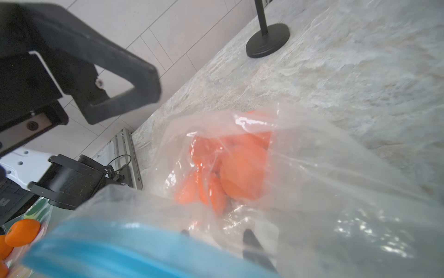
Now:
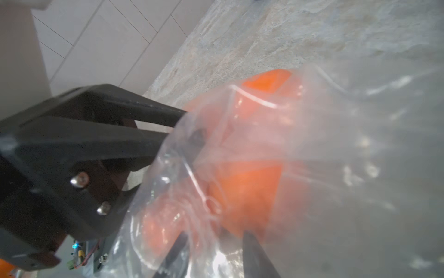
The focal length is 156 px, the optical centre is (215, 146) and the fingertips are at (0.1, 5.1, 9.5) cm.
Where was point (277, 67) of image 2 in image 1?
[262, 105]
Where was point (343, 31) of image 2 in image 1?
[300, 90]
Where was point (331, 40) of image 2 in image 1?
[294, 94]
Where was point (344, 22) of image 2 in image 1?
[301, 85]
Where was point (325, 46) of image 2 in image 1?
[290, 97]
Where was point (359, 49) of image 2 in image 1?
[307, 103]
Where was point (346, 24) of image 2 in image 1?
[302, 86]
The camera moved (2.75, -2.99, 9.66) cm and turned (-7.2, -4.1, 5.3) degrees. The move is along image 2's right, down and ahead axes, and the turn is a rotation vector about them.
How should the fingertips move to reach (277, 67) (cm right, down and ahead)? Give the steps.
In image 1: (262, 105)
Lens distortion: small, but non-square pixels can throw off triangulation
Depth by eye ≈ 21.9 cm
Right of the camera ≈ 8.7 cm
Down from the camera ≈ -10.3 cm
From the fingertips = (right, down, depth) - fingertips = (8.7, -10.3, 21.9) - (0.1, 5.1, 9.5) = (8.6, -15.4, 12.4) cm
If I closed now, would that point be between the fingertips? no
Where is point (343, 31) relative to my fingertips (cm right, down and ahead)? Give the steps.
In image 1: (300, 90)
Lens distortion: small
With the camera's turn undone = (300, 90) rotated by (7.2, 4.1, -5.3) degrees = (314, 54)
Shift in x = 314 - 343 = -29 px
Pixels from centre = 314 - 215 = 99 px
Depth = (focal length · move right - pixels from centre · move ahead) / shift = (156 · 2.75 - 99 · 9.66) / (-29) = (429 - 956.34) / (-29) = -527.34 / (-29) = 18.2 cm
Right of the camera ≈ 15.0 cm
Down from the camera ≈ -12.5 cm
From the fingertips = (right, down, depth) - fingertips = (15.0, -12.5, 18.2) - (0.1, 5.1, 9.5) = (14.9, -17.6, 8.7) cm
If I closed now, would that point be between the fingertips? no
